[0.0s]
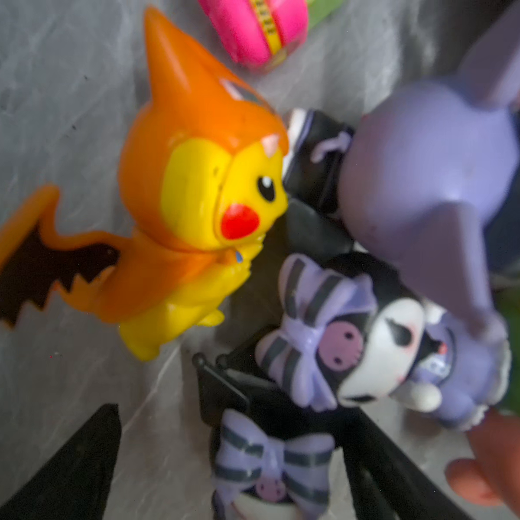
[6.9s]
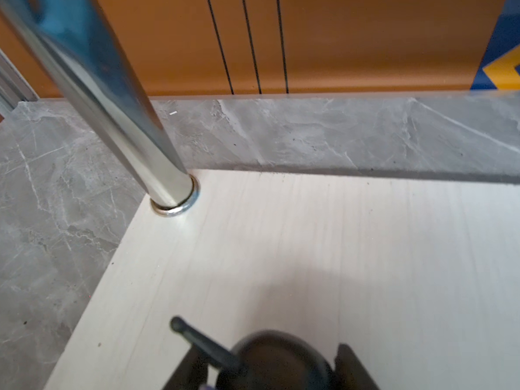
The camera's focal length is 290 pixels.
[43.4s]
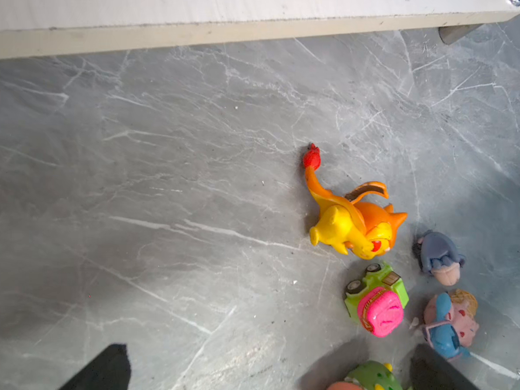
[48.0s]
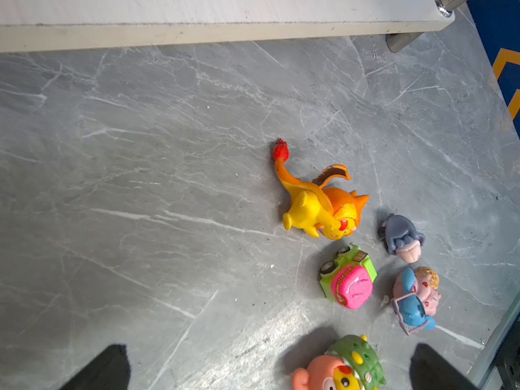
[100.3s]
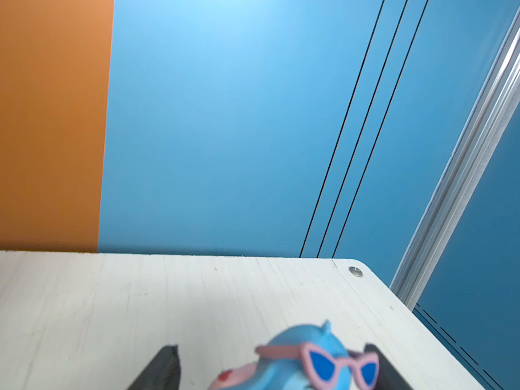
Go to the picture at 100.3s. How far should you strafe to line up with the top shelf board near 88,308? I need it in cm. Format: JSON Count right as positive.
{"right_cm": -9.7}
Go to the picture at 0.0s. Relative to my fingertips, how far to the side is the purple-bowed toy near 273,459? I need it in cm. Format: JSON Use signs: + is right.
{"right_cm": 1.1}
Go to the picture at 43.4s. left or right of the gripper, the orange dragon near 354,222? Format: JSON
{"estimate": "right"}
